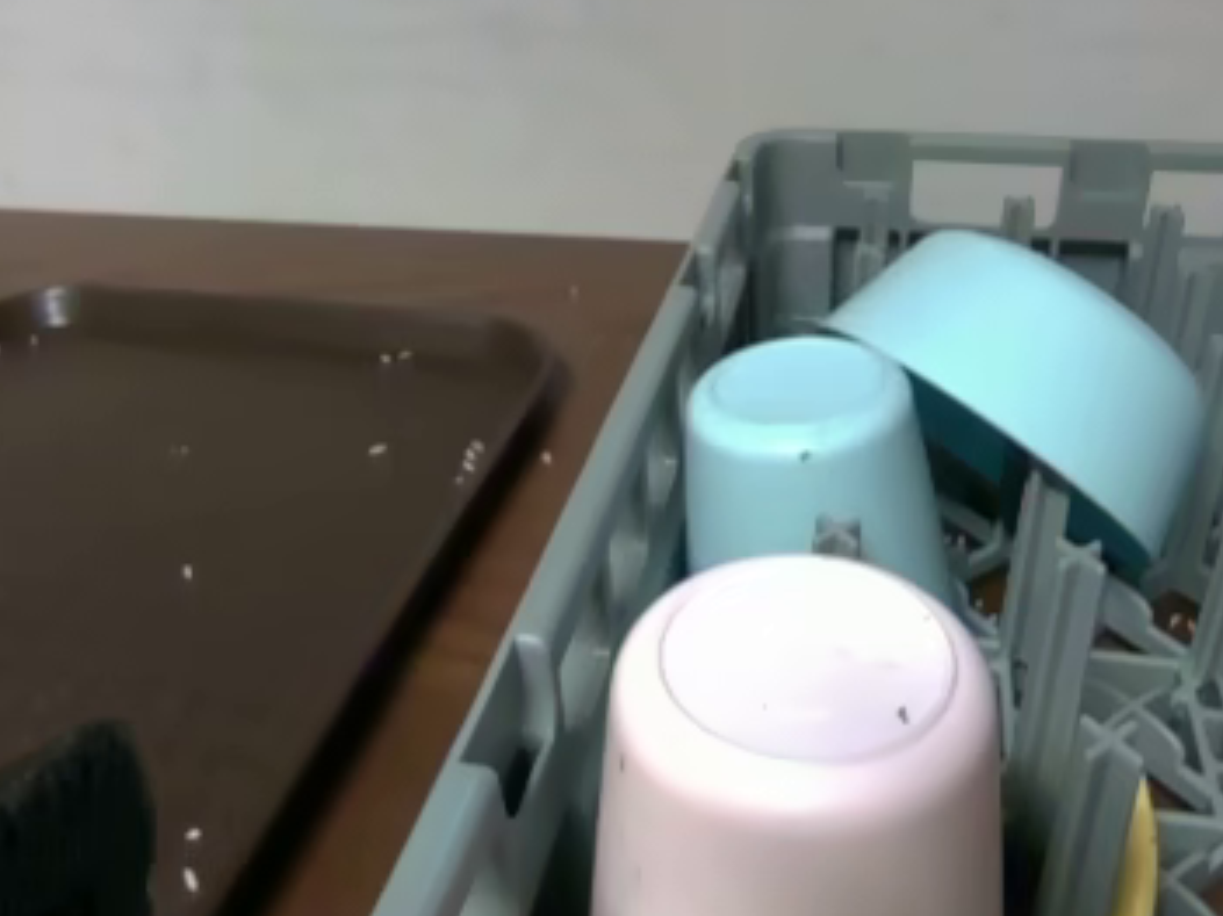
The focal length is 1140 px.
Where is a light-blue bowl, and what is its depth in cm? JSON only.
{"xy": [1008, 332], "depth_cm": 29.1}
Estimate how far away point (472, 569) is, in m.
0.389
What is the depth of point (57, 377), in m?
0.511
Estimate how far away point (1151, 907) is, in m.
0.241
